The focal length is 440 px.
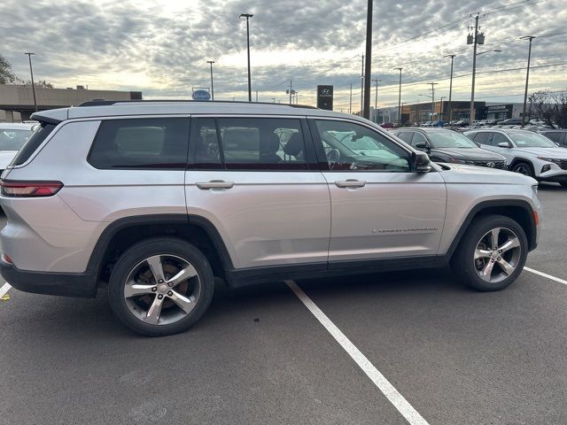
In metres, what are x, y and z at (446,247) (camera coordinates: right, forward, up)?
(1.64, 4.42, -0.35)

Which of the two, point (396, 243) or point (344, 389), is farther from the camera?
point (396, 243)

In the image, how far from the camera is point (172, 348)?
3473 millimetres

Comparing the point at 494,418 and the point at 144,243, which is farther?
the point at 144,243

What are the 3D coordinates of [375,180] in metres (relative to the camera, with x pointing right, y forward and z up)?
(0.84, 4.04, 0.30)

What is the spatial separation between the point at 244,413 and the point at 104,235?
169 cm

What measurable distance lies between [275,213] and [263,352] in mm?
1129

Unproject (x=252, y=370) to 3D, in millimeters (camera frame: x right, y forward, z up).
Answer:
(-224, 3133, -1125)

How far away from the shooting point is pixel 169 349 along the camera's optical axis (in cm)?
346

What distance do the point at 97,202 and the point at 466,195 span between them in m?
3.36

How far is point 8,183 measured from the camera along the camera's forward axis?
3.28 metres

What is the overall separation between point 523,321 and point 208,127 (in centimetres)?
323

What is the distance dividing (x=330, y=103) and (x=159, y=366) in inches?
638

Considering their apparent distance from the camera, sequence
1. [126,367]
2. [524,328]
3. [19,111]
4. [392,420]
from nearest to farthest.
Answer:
[392,420] → [126,367] → [524,328] → [19,111]

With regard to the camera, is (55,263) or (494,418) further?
(55,263)

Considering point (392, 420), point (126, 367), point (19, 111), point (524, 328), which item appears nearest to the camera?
point (392, 420)

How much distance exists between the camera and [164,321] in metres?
3.66

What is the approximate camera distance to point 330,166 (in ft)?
13.1

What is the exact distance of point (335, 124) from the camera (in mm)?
4152

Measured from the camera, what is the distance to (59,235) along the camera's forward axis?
3.29 m

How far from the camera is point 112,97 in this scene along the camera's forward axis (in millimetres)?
59156

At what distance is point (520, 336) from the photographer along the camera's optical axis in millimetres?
3602

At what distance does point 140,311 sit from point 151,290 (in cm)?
22
